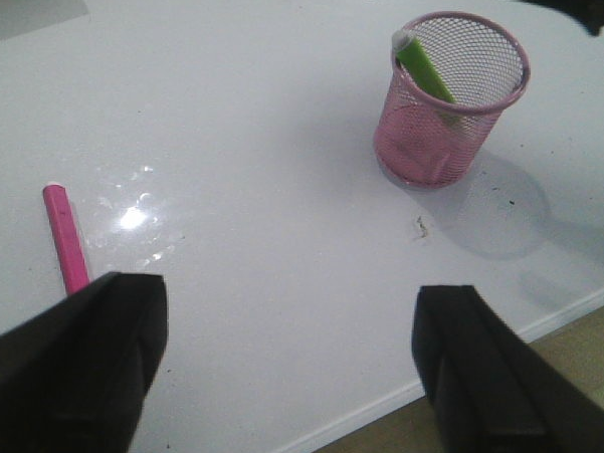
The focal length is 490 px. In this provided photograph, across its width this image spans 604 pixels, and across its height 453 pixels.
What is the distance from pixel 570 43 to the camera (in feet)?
1.503

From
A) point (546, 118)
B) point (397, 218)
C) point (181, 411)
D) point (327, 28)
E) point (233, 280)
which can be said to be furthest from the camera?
point (327, 28)

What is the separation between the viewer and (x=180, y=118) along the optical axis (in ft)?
1.340

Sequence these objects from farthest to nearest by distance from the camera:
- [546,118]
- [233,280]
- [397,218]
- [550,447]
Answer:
1. [546,118]
2. [397,218]
3. [233,280]
4. [550,447]

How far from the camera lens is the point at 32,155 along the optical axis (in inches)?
15.28

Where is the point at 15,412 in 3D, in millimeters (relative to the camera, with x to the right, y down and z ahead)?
(-40, 26, 70)

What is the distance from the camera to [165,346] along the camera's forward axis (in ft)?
0.376

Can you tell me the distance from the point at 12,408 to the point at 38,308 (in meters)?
0.299

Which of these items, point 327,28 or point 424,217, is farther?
point 327,28

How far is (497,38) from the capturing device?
328 millimetres

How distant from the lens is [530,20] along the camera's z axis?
1.544ft

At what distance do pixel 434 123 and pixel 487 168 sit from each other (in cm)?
10.4

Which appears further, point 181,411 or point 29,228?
point 29,228

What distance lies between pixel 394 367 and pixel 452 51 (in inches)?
8.80

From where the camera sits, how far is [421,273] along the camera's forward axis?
0.354m

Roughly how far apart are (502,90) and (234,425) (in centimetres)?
27.8

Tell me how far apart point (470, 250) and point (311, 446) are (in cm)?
17.4

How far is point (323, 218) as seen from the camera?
1.217 ft

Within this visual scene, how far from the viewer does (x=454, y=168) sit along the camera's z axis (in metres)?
0.362

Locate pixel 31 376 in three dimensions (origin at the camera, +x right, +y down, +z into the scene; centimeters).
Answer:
(-4.0, 2.2, 7.4)

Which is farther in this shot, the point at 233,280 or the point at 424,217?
the point at 424,217

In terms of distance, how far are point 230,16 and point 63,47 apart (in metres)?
0.154

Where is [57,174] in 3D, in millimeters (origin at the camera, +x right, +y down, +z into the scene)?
(-189, -41, 381)
